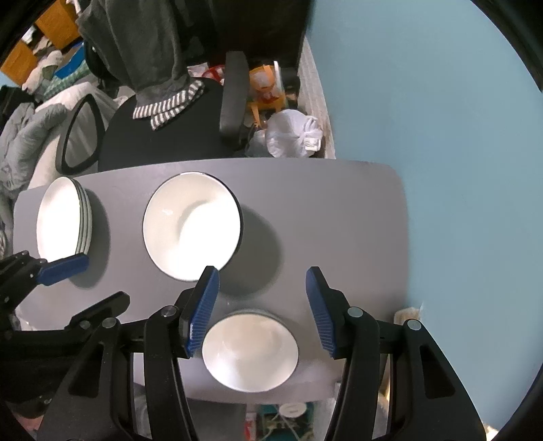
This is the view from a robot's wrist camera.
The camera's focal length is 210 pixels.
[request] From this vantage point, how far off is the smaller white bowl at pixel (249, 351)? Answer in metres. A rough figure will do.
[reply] 0.25 metres.
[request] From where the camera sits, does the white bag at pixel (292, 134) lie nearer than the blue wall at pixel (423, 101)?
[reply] No.
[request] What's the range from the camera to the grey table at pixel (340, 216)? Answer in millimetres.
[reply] 269 millimetres.
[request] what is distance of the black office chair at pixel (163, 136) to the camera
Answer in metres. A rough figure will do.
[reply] 0.52 metres.
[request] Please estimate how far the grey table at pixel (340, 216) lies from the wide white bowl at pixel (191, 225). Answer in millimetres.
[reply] 194 millimetres.
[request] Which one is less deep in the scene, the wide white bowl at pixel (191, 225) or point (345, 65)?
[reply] The wide white bowl at pixel (191, 225).
